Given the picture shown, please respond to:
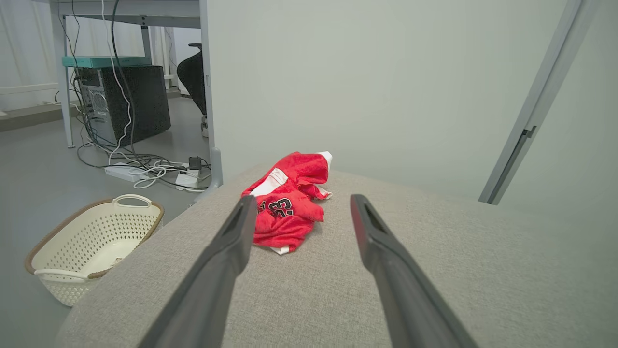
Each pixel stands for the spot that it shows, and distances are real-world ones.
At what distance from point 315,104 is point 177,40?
3.278 m

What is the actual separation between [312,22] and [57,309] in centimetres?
99.8

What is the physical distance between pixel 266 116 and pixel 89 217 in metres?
0.634

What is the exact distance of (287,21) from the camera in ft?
2.266

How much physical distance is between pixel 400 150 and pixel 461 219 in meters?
0.401

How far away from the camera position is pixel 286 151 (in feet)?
2.866

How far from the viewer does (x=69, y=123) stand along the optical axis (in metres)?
1.358

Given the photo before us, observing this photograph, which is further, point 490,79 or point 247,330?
point 490,79

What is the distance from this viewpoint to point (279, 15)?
2.259ft

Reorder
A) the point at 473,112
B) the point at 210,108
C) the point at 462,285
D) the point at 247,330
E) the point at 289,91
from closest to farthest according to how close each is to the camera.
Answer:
the point at 247,330, the point at 462,285, the point at 473,112, the point at 289,91, the point at 210,108

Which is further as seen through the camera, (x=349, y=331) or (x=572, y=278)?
(x=572, y=278)

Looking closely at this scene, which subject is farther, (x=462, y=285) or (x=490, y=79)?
(x=490, y=79)

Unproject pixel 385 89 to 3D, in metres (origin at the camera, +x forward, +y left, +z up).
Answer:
(0.696, -0.224, 0.285)

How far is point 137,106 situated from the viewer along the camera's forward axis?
154.3 centimetres

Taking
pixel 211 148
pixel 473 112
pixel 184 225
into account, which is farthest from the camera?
pixel 211 148

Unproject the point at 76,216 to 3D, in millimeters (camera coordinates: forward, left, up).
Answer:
(650, 666, -88)

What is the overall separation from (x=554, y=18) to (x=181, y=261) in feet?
3.013

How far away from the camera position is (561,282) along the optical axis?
278 millimetres

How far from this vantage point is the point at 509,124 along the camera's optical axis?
25.24 inches

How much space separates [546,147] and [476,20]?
0.404m

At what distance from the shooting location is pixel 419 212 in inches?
15.76

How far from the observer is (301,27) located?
68.7 cm

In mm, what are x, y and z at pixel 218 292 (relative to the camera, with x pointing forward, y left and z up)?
(64, 25, -29)
